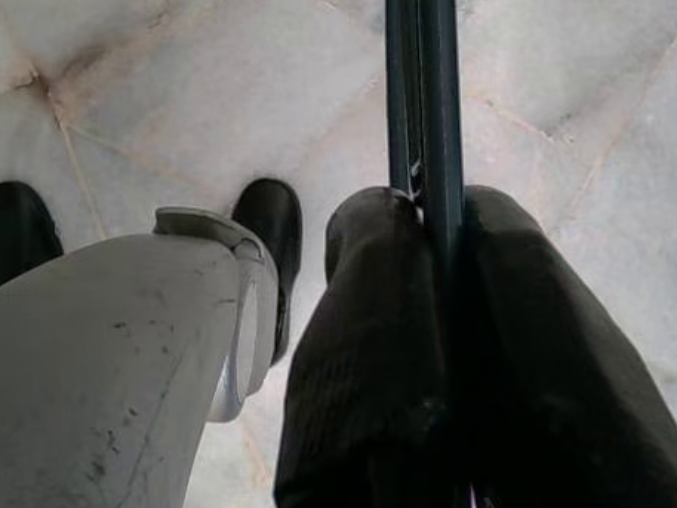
[request] Say whether the spot at pixel (668, 107) is located less than 100 centimeters from the camera that shot this. Yes or no?
[reply] yes
[request] What's the length of the vector from the spot at pixel (600, 34) to the thin dark bar at pixel (422, 21)?
[reply] roughly 64.0 centimeters
[request] Need depth of the thin dark bar at pixel (422, 21) from the camera.
[reply] roughly 8.1 centimeters
[request] Which sits in front relative to the camera, the spot at pixel (600, 34) or the spot at pixel (259, 258)?
[reply] the spot at pixel (259, 258)
[request] What's the length of the vector from the spot at pixel (131, 336) to the spot at pixel (264, 171)?
[reply] roughly 48.8 centimeters
